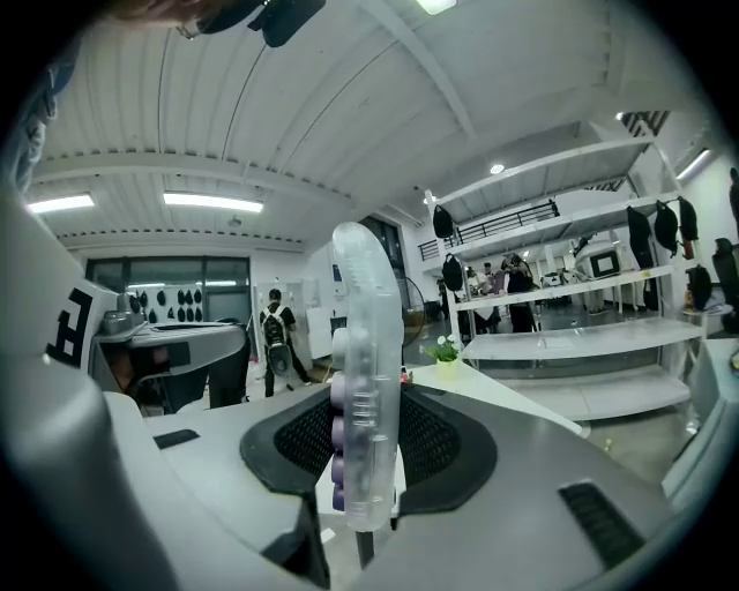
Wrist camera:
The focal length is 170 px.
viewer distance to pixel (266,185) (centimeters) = 167
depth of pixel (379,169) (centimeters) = 201
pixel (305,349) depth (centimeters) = 320
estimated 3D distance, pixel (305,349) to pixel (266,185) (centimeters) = 280
